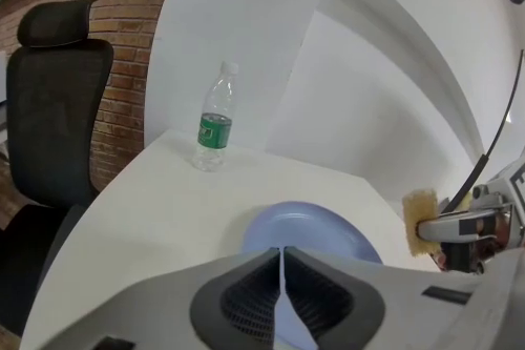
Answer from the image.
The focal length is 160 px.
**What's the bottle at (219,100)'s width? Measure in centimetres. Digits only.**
5.6

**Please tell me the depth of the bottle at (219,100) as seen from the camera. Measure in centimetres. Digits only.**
26.7

